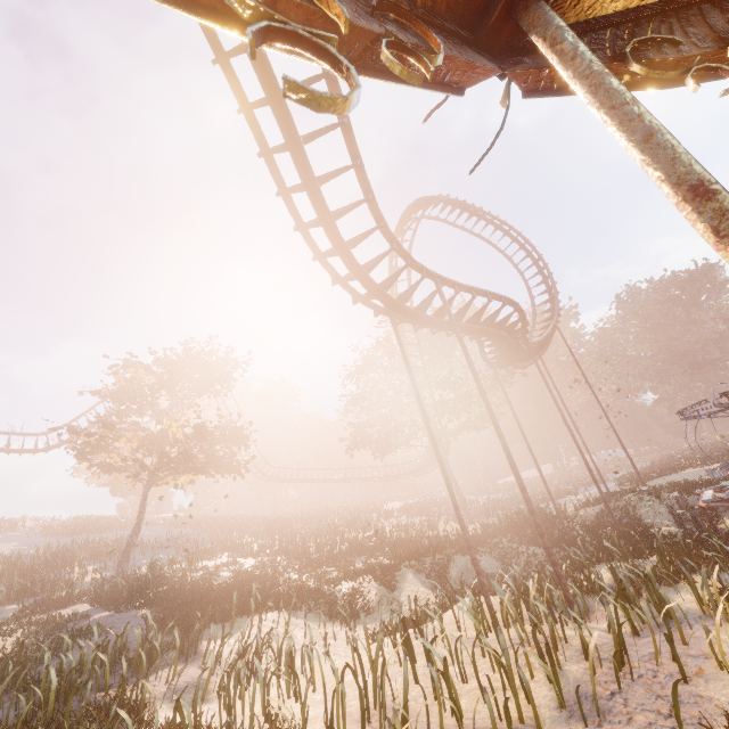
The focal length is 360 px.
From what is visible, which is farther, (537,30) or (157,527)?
(157,527)

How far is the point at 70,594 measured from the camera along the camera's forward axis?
64.5 feet

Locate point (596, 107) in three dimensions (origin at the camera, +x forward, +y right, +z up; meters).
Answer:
(1.15, 0.73, 0.81)

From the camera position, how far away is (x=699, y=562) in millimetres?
9391

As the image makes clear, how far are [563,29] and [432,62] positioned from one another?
19.4 inches

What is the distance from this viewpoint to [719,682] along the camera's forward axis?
17.5 ft

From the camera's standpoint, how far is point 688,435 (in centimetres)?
7600

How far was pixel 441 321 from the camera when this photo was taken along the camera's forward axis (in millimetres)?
12211

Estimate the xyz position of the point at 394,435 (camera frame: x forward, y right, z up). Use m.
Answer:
(31.91, 2.64, -6.23)

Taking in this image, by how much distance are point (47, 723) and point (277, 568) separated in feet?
48.5

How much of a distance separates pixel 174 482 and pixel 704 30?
3197 cm

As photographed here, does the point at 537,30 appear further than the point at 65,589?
No

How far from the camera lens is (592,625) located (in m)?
7.91

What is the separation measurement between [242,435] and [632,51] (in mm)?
26294

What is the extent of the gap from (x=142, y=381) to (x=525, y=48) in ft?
92.1

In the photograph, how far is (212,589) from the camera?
17.2 meters

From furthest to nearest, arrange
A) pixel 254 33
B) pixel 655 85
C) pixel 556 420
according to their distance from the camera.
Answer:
pixel 556 420
pixel 655 85
pixel 254 33

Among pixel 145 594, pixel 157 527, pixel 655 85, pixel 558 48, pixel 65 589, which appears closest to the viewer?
pixel 558 48

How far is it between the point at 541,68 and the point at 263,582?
69.6 ft

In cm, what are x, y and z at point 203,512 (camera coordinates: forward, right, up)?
(6122, -2707, -2477)

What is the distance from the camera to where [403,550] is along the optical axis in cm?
2270

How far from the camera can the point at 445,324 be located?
12.3m

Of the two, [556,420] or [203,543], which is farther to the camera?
[556,420]
